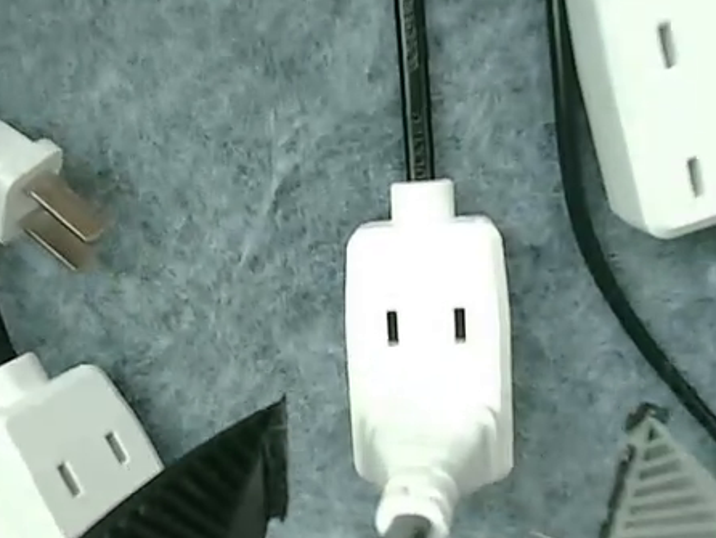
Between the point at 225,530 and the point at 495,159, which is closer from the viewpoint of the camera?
the point at 225,530

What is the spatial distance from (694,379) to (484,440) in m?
0.058

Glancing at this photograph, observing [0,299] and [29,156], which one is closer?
[29,156]

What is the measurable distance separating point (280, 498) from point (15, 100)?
96mm

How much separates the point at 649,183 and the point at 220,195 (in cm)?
7.9

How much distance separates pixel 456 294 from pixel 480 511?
0.202 feet

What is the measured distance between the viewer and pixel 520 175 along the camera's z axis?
0.143 m

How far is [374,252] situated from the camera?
4.96 inches

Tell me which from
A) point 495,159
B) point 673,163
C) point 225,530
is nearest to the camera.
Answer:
point 225,530

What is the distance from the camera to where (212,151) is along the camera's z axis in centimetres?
14.5

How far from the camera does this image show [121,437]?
0.143 metres

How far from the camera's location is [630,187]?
126mm

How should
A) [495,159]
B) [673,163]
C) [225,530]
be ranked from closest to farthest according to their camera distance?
[225,530] → [673,163] → [495,159]

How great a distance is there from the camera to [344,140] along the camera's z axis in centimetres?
14.3

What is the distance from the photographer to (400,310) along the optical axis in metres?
0.124

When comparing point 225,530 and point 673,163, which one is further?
point 673,163

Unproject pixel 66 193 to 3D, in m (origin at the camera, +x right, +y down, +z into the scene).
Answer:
(-0.055, -0.014, 0.135)

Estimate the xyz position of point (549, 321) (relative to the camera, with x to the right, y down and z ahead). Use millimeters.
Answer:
(39, 11, 149)

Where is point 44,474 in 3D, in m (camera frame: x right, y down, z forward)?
(-0.059, 0.039, 0.132)

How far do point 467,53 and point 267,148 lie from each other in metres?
0.042

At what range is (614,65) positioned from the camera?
0.119 m

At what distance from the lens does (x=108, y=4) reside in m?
0.140
